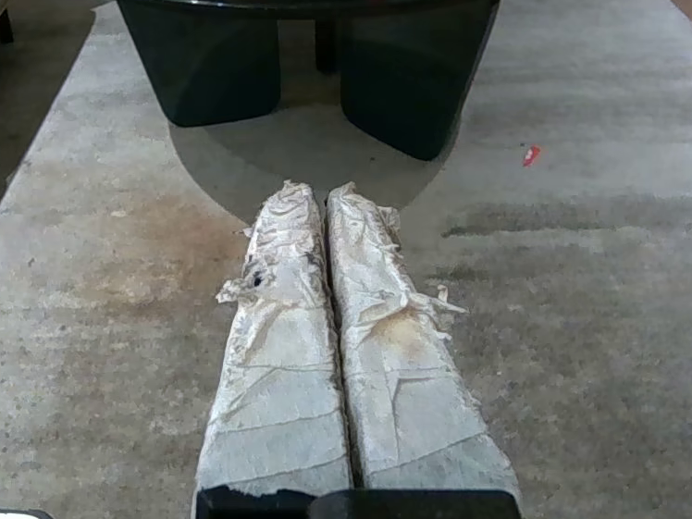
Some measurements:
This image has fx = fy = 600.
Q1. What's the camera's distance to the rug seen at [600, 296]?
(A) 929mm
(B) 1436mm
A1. (A)

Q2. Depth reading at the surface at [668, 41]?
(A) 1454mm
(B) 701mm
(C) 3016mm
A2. (A)

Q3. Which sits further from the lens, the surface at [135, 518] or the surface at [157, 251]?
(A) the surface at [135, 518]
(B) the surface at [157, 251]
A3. (B)

